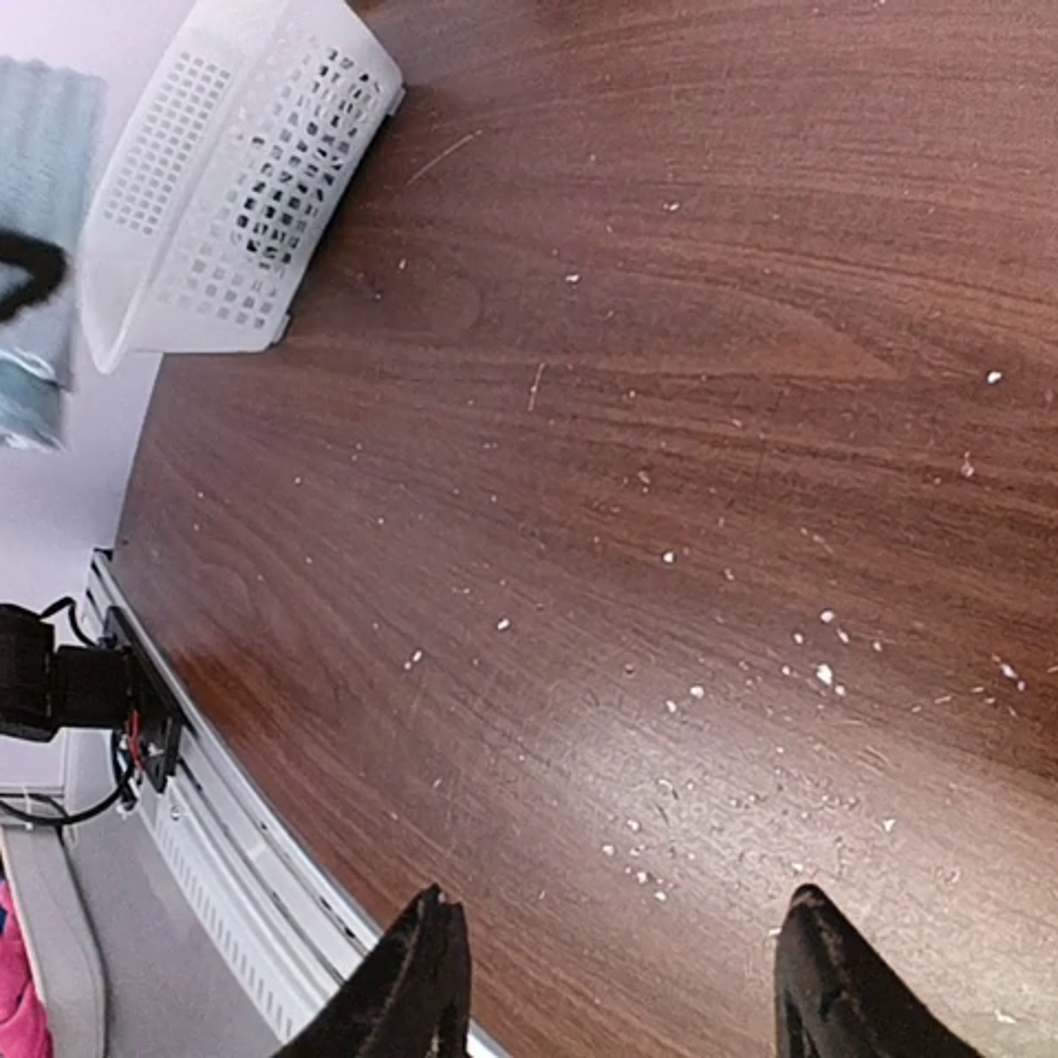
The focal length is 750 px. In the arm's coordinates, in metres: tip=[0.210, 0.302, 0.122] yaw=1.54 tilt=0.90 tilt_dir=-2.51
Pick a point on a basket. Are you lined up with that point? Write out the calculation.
Basket: at (270, 98)
Where the gripper would land if it went straight down: (876, 813)
Offset right in the picture ≈ -0.224 m
Offset up in the picture ≈ 0.323 m
Picture right, in the arm's axes = (cos(yaw), sin(yaw)) = (cos(1.54), sin(1.54)) = (0.031, 1.000)
Picture up, in the arm's axes = (-sin(yaw), cos(yaw)) = (-1.000, 0.031)
Move = offset right × picture right + offset up × picture up = -0.224 × (0.031, 1.000) + 0.323 × (-1.000, 0.031) = (-0.330, -0.214) m
Goal = tip + move = (0.210, 0.302) + (-0.330, -0.214) = (-0.120, 0.088) m
Length of the move = √((-0.330)² + (-0.214)²) = 0.393 m
Lined up (within 0.02 m)? 0.393 ≥ 0.02, so no
